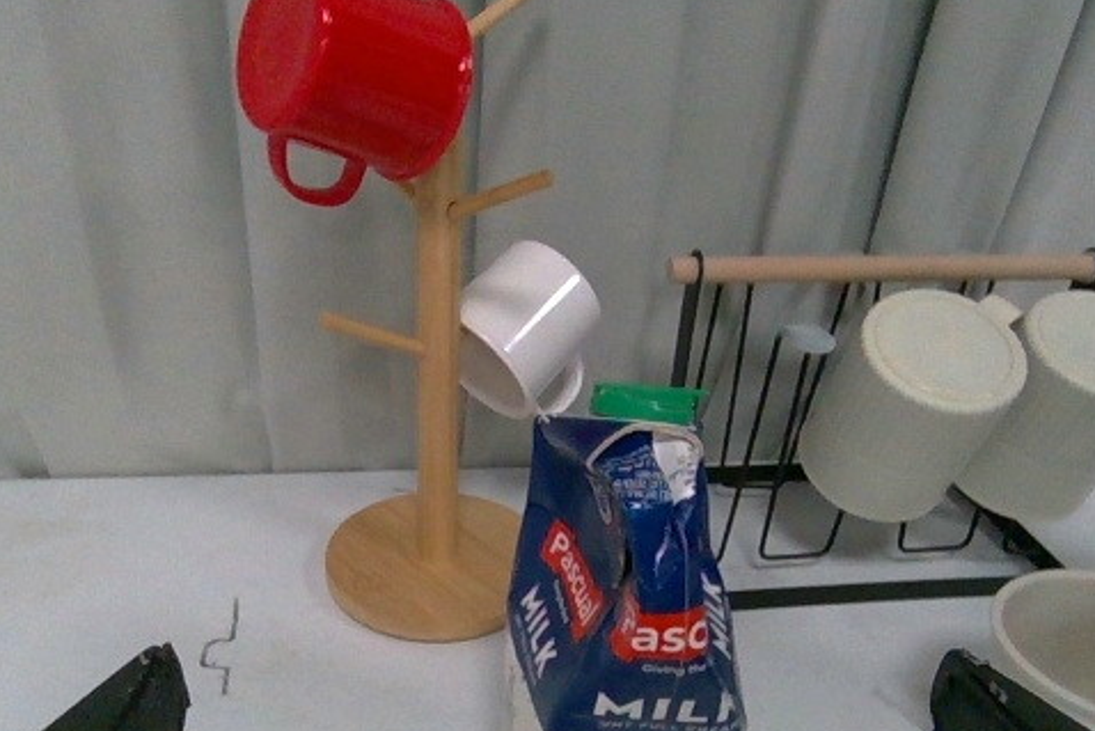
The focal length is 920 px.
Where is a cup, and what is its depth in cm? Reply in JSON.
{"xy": [353, 69], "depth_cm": 33.3}
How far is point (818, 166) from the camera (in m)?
0.50
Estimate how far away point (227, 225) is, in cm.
49.5
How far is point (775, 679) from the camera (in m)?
0.46
